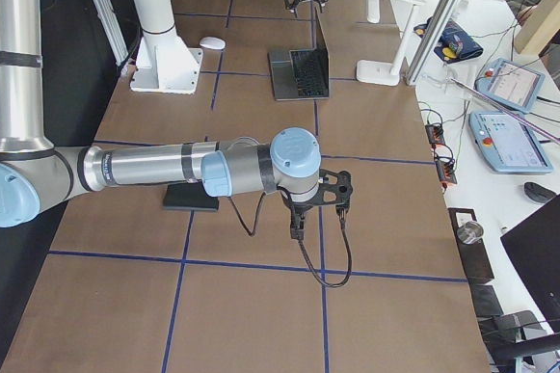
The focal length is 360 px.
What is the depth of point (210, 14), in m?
1.721
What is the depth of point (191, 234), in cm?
107.2
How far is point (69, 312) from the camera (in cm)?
94.4
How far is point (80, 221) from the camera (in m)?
1.096
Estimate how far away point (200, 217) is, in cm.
110.2
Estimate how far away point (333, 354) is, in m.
0.888
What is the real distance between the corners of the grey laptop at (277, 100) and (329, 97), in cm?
20.5
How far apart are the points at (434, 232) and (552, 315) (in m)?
0.320
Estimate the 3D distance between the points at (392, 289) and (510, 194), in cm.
65.1
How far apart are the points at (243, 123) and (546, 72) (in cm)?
144.7
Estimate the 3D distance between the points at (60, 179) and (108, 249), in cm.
45.7
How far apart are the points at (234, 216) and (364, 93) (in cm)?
73.5
